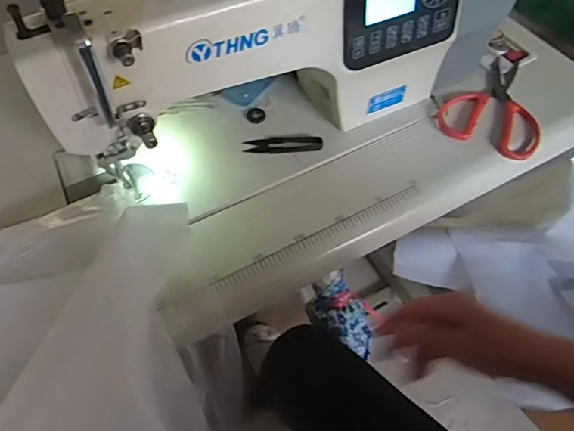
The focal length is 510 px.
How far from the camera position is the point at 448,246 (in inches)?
37.60

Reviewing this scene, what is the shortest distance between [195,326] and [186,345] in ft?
0.066

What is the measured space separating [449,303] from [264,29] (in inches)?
11.99

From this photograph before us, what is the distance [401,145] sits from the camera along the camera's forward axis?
2.082 ft

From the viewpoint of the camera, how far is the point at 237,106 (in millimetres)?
679

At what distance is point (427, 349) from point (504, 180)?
247 millimetres

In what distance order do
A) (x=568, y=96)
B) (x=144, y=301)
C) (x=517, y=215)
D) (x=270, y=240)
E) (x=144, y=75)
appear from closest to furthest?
(x=144, y=75)
(x=144, y=301)
(x=270, y=240)
(x=568, y=96)
(x=517, y=215)

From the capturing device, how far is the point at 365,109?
638 millimetres

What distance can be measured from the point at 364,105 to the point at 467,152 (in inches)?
5.50

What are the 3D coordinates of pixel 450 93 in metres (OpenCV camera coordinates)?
(0.223, -0.168, 0.682)

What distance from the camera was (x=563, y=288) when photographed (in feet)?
2.710

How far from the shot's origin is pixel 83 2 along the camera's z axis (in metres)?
0.429

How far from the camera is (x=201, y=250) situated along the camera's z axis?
0.531 m

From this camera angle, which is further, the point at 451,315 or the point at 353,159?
the point at 353,159

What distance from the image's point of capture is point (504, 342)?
0.461 m

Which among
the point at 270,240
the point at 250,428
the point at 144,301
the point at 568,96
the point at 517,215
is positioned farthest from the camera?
the point at 250,428

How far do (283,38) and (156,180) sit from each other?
0.786 feet

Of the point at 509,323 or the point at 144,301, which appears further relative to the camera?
the point at 144,301

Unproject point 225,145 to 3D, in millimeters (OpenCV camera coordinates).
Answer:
(-78, -90, 636)

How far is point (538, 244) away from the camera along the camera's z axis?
0.821 m

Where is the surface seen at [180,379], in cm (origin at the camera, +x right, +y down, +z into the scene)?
(-10.4, 15.6, 51.7)

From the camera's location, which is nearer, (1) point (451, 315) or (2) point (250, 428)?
(1) point (451, 315)

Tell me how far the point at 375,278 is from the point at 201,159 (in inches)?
33.17
